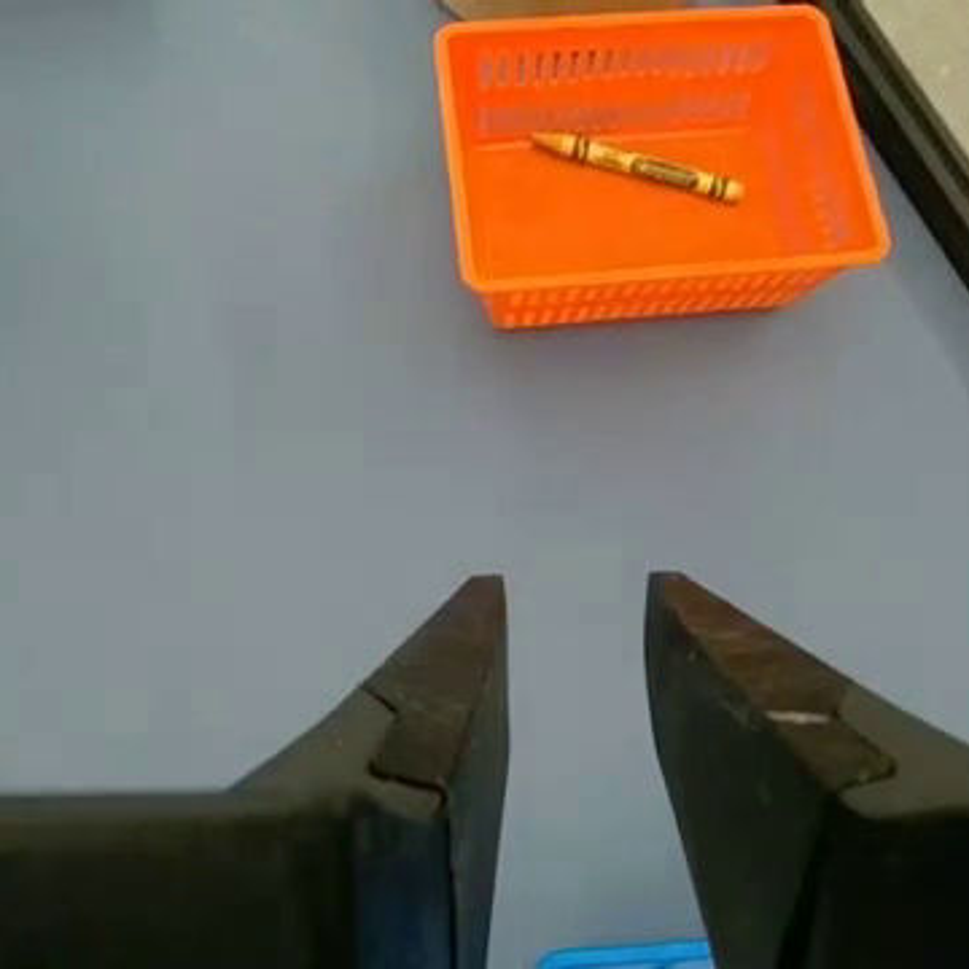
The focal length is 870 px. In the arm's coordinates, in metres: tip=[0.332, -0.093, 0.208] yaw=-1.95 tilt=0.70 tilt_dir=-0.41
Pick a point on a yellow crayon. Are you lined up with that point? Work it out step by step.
Yellow crayon: pixel (574, 146)
Spot straight below the gripper: (507, 734)
Offset right in the picture ≈ 0.028 m
Offset up in the picture ≈ 0.237 m
Picture right, in the arm's axes = (cos(yaw), sin(yaw)) = (cos(-1.95), sin(-1.95)) = (-0.370, -0.929)
Picture up, in the arm's axes = (-sin(yaw), cos(yaw)) = (0.929, -0.370)
Move = offset right · picture right + offset up · picture up = 0.028 · (-0.370, -0.929) + 0.237 · (0.929, -0.370) = (0.210, -0.114) m
Target = tip + move = (0.332, -0.093) + (0.210, -0.114) = (0.542, -0.207) m
Length of the move = √(0.210² + (-0.114)²) = 0.239 m
Lined up (within 0.02 m)? 0.239 ≥ 0.02, so no
